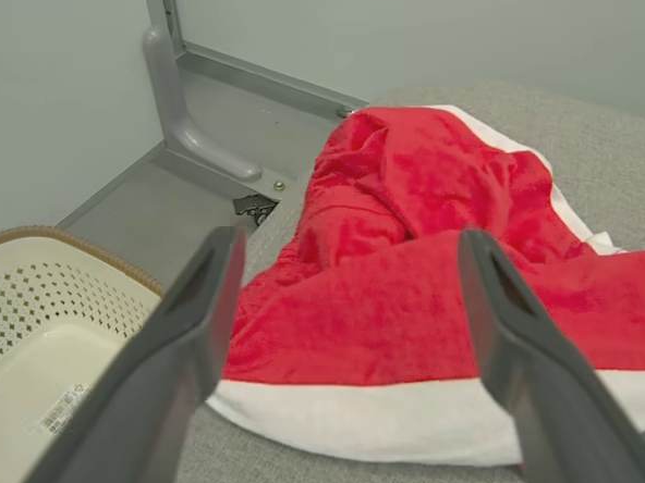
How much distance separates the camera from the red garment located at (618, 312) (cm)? 24.0 cm
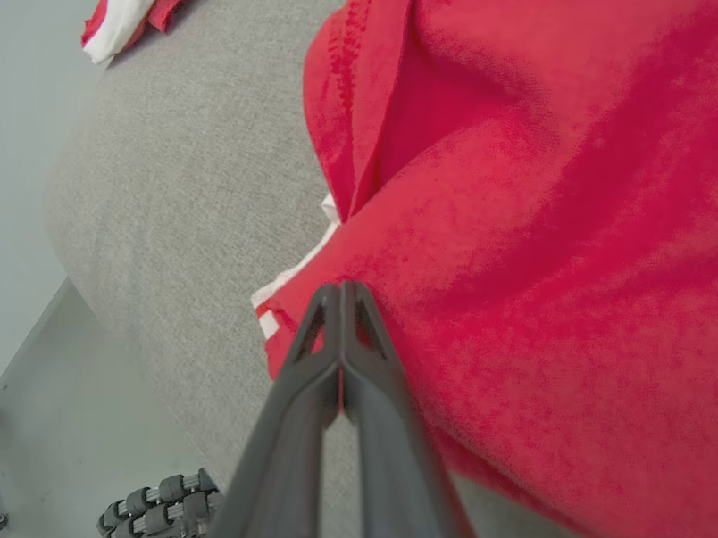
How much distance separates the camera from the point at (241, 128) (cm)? 22.2 cm
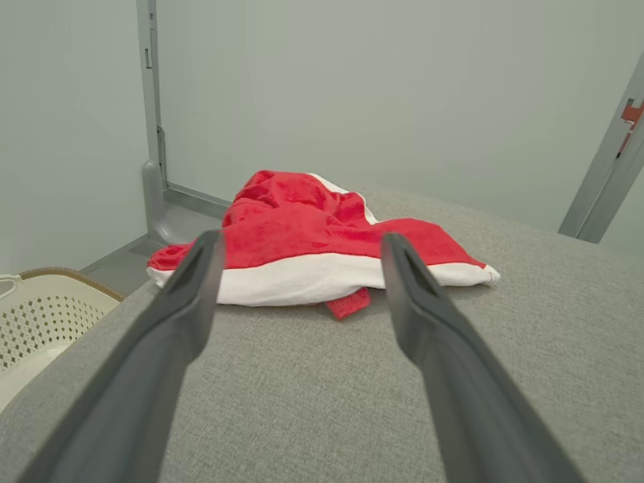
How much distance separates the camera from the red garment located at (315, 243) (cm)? 30.4 cm
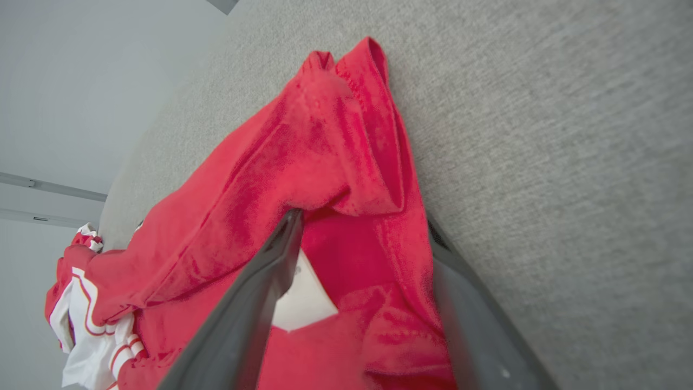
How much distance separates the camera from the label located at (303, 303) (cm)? 10.0 cm
